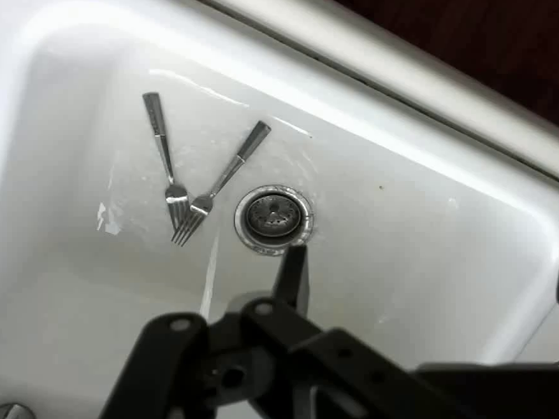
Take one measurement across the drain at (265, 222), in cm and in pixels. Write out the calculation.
True size ≈ 11.3 cm
Endpoints: (237, 233), (309, 205)
Size in the image = sqrt((309 - 237)^2 + (233 - 205)^2) = 77 px
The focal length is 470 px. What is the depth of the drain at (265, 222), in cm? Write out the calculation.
Depth = focal length * true size / size in the image = 470 * 11.3 / 77 = 69.0 cm
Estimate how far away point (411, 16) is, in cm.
137.9
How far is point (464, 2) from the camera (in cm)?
138.7
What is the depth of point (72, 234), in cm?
62.0
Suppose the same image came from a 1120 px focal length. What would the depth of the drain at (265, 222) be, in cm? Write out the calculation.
Depth = focal length * true size / size in the image = 1120 * 11.3 / 77 = 164.4 cm
